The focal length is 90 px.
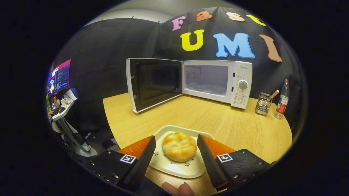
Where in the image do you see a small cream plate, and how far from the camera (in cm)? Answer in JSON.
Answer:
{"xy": [176, 166], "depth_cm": 12.9}

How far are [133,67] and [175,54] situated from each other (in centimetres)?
80.3

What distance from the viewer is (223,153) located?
0.074 meters

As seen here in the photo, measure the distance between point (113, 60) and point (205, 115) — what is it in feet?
3.657

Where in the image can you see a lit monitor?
(58,77)

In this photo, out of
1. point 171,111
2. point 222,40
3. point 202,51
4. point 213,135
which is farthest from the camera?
point 202,51

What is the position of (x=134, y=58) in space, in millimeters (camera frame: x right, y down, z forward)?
(-146, -169, 246)

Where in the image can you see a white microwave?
(216, 82)

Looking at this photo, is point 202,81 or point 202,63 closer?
point 202,63

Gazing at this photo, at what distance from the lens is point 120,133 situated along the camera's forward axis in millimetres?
226

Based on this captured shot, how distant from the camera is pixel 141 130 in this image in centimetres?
25.2

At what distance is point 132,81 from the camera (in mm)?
279

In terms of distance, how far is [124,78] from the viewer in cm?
89.3

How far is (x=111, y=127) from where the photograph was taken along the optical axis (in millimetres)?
252

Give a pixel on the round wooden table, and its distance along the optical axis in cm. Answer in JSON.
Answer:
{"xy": [218, 122], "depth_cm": 27.4}

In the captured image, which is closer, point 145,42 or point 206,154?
point 206,154

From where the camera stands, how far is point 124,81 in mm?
901

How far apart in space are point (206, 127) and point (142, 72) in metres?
0.315

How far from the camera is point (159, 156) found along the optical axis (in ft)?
0.510

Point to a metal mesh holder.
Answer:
[263, 103]

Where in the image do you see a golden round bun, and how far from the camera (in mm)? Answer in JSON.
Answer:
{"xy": [179, 146], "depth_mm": 138}

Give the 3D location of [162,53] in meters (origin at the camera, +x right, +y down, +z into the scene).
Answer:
(-0.193, -0.730, 1.002)

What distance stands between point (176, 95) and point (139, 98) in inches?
10.01
